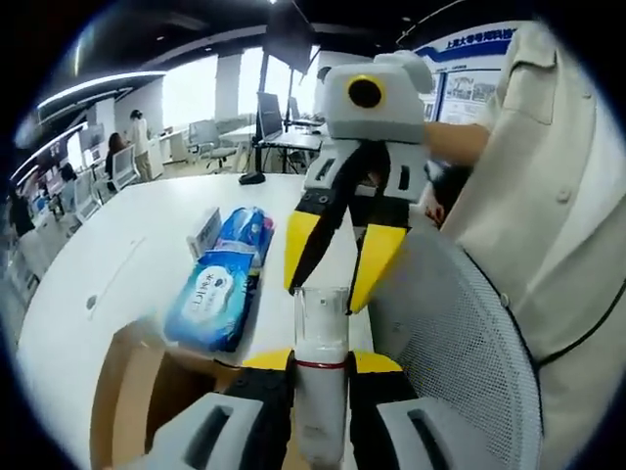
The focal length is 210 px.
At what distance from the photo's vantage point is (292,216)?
12.6 centimetres

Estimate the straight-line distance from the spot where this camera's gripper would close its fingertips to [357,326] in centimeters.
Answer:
19.5

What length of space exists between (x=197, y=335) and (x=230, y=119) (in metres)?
4.499

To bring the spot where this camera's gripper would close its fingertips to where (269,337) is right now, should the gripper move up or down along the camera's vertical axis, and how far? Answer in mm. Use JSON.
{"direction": "down", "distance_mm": 67}

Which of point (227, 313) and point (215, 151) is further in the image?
point (215, 151)

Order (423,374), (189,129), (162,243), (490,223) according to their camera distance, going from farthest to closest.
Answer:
(189,129), (162,243), (423,374), (490,223)

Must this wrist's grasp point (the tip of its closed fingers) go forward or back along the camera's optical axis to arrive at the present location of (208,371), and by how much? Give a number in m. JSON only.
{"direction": "forward", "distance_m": 0.040}

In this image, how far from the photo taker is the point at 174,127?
9.826ft

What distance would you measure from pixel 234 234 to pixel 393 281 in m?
0.294

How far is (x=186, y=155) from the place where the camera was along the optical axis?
3.183 meters

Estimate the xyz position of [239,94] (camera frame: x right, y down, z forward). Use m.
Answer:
(-1.696, -3.276, 2.974)

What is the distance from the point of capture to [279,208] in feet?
1.817

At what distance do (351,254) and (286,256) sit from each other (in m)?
0.327

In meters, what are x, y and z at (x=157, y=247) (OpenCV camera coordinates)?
(-0.401, -0.021, 0.384)

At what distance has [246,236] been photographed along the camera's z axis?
0.364 metres

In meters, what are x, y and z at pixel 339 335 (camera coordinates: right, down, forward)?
(0.009, 0.041, 0.100)

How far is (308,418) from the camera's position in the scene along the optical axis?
0.091 meters

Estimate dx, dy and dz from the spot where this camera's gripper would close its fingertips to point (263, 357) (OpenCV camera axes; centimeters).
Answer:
(-2.8, 0.1, -3.1)

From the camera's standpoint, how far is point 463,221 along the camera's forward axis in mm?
248

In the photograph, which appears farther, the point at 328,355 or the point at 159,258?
the point at 159,258

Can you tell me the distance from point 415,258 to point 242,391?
11.63 inches

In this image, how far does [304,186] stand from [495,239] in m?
0.231

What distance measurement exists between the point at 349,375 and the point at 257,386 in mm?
49

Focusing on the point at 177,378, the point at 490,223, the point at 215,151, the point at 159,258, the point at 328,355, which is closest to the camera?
the point at 328,355

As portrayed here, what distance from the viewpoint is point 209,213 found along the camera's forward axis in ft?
1.284

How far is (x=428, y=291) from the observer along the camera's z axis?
0.262 meters

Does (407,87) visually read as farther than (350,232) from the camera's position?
No
